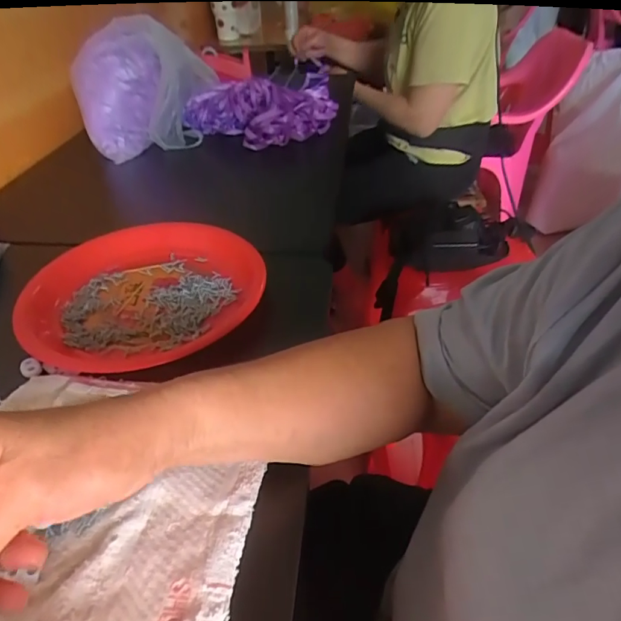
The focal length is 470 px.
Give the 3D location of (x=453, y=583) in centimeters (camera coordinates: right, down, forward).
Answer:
(8.0, 15.2, 26.1)

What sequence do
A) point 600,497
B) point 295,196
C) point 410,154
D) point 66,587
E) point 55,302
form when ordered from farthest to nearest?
point 410,154 > point 295,196 > point 55,302 > point 66,587 > point 600,497

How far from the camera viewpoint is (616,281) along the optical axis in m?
0.222

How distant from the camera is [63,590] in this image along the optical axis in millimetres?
258

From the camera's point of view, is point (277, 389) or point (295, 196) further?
point (295, 196)

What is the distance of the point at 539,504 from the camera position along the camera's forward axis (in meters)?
0.225

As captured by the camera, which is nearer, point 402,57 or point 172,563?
point 172,563

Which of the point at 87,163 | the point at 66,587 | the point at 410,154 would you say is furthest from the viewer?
the point at 410,154

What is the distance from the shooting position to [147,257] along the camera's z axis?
1.757 ft

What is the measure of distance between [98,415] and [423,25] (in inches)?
45.36

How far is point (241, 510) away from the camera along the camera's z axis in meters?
0.293

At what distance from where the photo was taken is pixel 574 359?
236mm

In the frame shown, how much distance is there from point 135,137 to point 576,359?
73.3 cm

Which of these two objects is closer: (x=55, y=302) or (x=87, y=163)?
(x=55, y=302)

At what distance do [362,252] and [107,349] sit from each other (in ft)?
3.195

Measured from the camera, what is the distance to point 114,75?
69.1cm

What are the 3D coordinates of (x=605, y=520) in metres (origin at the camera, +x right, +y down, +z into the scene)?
(0.120, 0.086, 0.192)

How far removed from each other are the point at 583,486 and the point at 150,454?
20.2cm

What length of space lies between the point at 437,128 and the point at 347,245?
0.370 metres

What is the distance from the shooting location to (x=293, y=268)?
478 mm

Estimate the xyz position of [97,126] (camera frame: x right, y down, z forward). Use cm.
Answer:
(-33.4, -28.9, 74.0)

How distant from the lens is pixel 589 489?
20.6 centimetres

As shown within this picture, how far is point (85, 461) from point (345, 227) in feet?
3.633
